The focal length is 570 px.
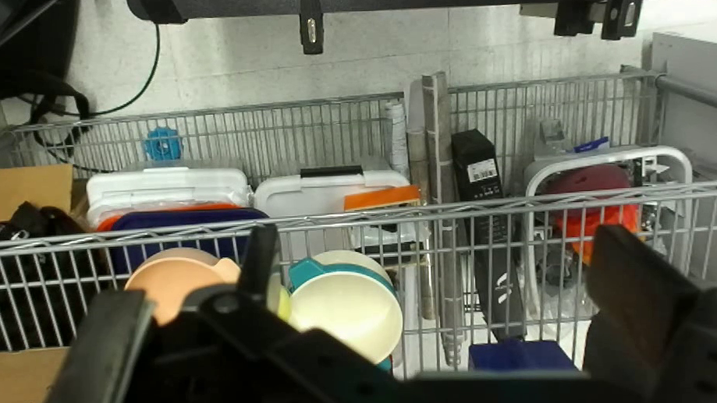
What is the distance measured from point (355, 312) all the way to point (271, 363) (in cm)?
55.6

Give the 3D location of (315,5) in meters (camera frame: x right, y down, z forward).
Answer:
(-0.036, -0.162, 0.467)

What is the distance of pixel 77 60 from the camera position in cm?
122.0

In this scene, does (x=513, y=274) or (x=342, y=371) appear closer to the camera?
(x=342, y=371)

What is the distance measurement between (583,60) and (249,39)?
733 mm

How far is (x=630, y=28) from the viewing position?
1.561 ft

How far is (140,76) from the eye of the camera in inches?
48.82

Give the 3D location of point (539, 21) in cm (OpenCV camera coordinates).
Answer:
(38.8, -38.9, 124.2)

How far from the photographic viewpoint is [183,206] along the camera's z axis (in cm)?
100.0

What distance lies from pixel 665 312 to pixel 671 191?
60.5cm

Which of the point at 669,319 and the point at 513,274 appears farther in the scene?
the point at 513,274

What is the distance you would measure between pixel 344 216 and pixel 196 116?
29.27 inches

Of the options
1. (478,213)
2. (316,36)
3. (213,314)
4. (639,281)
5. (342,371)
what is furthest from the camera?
(478,213)

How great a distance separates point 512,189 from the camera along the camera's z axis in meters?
1.287

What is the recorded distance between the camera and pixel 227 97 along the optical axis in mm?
1261

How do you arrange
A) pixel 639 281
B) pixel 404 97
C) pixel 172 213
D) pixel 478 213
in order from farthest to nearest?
pixel 404 97 > pixel 172 213 > pixel 478 213 > pixel 639 281

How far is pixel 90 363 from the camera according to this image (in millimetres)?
95

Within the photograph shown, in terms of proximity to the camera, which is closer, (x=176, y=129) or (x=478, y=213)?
(x=478, y=213)

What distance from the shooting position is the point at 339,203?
3.447ft

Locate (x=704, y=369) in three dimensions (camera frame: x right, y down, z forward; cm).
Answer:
(5.3, 2.6, 9.2)

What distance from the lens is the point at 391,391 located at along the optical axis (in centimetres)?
8.5

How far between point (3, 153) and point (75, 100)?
18.2cm

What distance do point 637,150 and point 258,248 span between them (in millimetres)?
1114
